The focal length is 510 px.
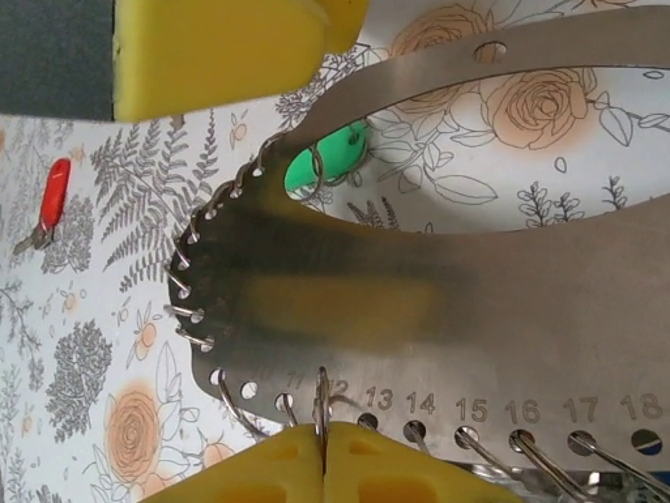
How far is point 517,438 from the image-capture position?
0.373 ft

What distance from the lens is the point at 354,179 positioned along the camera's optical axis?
0.587 feet

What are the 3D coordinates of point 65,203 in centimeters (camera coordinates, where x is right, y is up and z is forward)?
(-16.8, 3.0, 31.0)

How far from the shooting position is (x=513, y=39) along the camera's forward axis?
0.15 m

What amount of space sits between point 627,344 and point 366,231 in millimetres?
77

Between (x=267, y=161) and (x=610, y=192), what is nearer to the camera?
(x=610, y=192)

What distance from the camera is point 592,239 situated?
0.419 ft

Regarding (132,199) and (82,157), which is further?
(82,157)

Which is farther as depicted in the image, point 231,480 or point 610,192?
point 610,192

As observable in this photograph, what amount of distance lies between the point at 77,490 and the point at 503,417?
21.0 centimetres

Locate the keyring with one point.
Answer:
(321, 401)

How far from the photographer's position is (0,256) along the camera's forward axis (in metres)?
0.35

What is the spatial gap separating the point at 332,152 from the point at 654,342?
0.11 metres

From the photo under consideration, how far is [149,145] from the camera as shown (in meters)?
0.27

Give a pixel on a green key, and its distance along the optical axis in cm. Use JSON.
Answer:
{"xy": [332, 153], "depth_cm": 17.8}

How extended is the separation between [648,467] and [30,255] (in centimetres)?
34.4

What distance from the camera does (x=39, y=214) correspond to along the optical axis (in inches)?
12.59

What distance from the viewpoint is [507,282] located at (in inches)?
5.27

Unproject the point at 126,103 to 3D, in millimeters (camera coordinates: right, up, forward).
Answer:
(-37, 26, 88)
